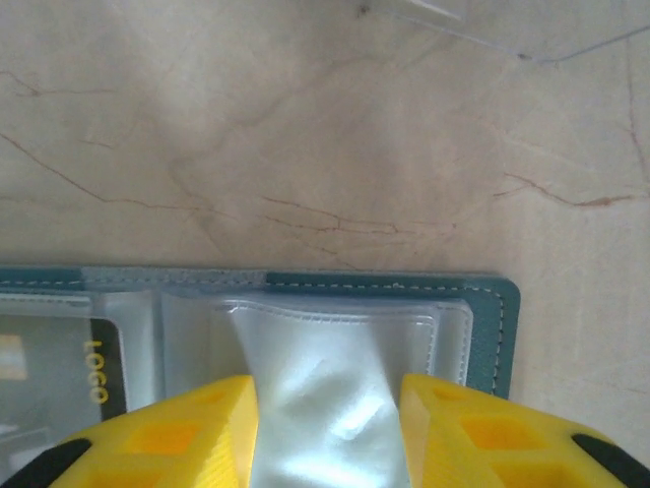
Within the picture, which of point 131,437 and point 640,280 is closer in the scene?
point 131,437

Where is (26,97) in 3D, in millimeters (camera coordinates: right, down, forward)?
(-62, -32, 84)

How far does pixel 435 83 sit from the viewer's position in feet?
0.273

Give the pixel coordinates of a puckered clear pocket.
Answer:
[325,357]

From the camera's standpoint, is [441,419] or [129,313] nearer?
[441,419]

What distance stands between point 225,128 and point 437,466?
7.6cm

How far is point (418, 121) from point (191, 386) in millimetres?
80

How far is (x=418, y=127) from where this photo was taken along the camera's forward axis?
8.5cm

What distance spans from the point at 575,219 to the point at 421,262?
0.118 feet

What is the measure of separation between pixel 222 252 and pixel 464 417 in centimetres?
6.0

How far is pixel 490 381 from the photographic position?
0.099 meters

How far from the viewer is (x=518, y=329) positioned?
3.80 inches

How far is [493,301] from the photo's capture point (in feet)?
0.310

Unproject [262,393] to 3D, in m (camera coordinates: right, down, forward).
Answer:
(-0.014, 0.035, 0.094)

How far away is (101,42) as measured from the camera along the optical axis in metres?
0.082

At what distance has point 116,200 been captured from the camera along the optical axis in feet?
0.294

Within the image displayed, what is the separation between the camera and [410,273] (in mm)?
93
